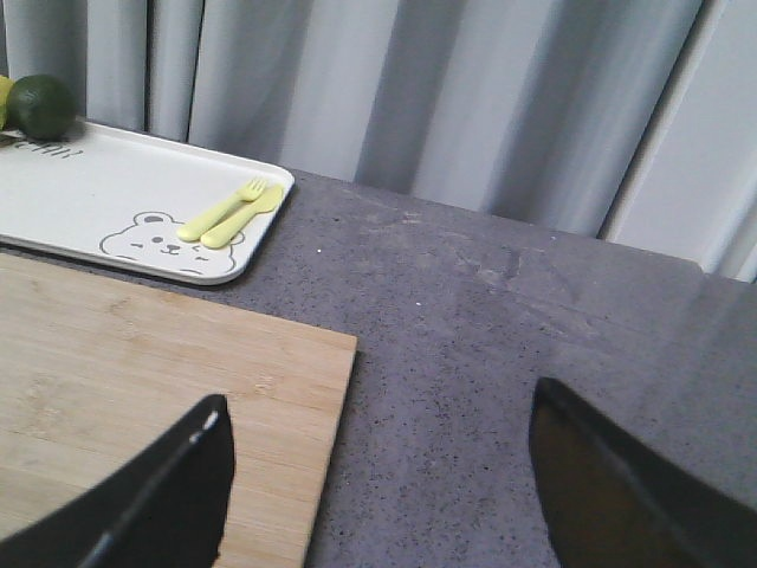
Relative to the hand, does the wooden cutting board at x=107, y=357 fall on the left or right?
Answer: Left, that's it.
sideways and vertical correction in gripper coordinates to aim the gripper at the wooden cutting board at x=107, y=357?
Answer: Go 175 mm left and 112 mm down.
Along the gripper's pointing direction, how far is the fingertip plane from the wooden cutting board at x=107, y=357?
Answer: Close to 231 mm.
